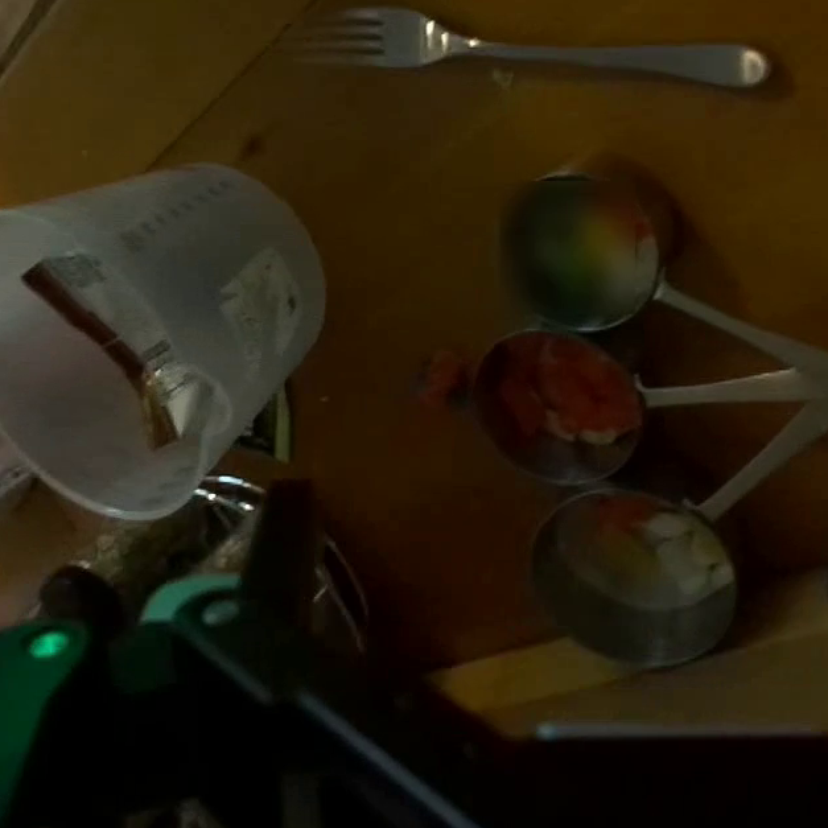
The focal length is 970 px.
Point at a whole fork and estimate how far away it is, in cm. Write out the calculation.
Position in the image: (598, 58)
Opposite edges: (295, 32), (770, 62)
Span in pixels = sqrt((770 - 295)^2 + (62 - 32)^2) = 476 px
True span: about 18.6 cm
Distance = focal length * true span / span in pixels = 970 * 18.6 / 476 = 37.9 cm
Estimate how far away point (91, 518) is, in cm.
63.6
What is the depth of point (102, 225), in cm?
35.8
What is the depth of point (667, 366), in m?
0.397
